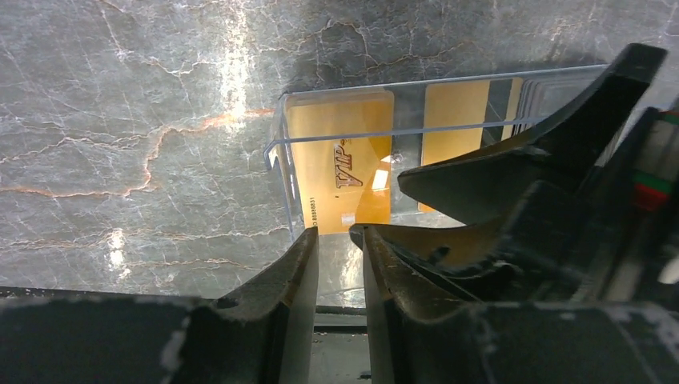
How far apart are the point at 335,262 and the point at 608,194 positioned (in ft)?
0.671

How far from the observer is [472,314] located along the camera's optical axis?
3.3 cm

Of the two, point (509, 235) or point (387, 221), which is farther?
point (387, 221)

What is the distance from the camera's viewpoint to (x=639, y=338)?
0.104 ft

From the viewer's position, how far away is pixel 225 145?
0.662 feet

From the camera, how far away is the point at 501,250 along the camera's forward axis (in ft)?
0.248

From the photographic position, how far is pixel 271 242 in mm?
247

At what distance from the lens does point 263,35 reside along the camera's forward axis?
171mm

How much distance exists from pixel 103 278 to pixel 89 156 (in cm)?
10.4

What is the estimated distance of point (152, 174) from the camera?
208mm

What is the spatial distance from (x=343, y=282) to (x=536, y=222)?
0.715 ft

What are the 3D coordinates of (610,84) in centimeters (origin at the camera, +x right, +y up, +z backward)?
(7.6, 3.1, -9.8)

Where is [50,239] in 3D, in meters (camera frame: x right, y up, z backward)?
(-0.195, -0.030, -0.228)

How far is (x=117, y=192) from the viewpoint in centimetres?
21.2

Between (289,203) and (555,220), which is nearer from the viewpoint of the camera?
(555,220)

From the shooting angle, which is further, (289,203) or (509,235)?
(289,203)

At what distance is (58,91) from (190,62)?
70 mm

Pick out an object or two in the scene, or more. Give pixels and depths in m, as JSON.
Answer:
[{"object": "orange credit card", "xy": [345, 165], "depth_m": 0.199}]
